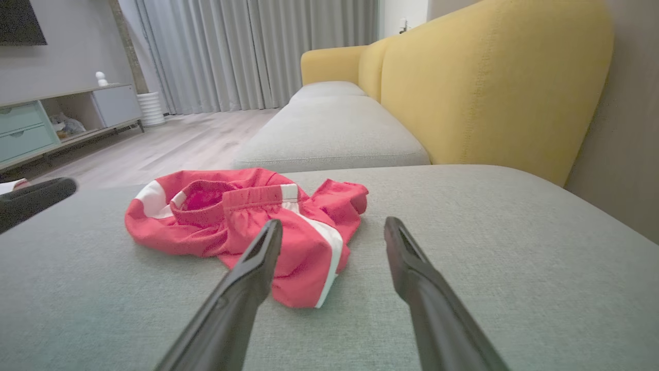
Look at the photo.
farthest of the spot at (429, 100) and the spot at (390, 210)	spot at (429, 100)
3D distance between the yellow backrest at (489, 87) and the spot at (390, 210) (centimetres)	41.7
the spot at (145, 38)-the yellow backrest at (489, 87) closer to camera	yellow backrest at (489, 87)
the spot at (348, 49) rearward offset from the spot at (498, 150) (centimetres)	205.3
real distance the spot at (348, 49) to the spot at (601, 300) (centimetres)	297.7
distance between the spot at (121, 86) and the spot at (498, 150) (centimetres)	322.0
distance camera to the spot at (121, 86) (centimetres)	241.4
